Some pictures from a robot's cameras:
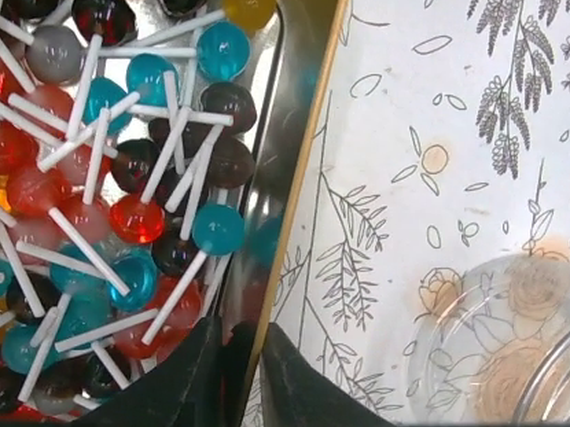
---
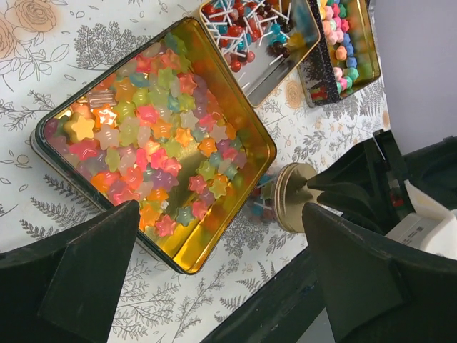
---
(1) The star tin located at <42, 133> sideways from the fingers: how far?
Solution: left: 11.4 cm
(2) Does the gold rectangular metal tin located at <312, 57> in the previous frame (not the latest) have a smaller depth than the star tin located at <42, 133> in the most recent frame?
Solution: yep
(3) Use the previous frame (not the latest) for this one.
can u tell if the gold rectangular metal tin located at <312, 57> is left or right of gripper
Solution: right
